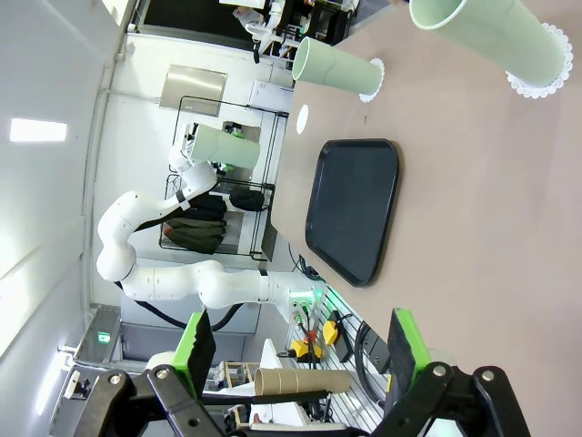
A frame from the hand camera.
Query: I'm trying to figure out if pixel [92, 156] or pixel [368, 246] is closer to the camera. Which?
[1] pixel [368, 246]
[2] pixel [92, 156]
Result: 1
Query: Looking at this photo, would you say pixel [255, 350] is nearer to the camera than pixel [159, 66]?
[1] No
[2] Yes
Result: 1
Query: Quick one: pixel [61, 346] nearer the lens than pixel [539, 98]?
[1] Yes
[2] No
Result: 2
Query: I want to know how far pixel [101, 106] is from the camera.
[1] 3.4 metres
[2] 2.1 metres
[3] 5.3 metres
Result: 1
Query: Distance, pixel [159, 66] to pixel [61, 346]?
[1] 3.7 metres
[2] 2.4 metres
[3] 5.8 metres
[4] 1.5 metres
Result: 1
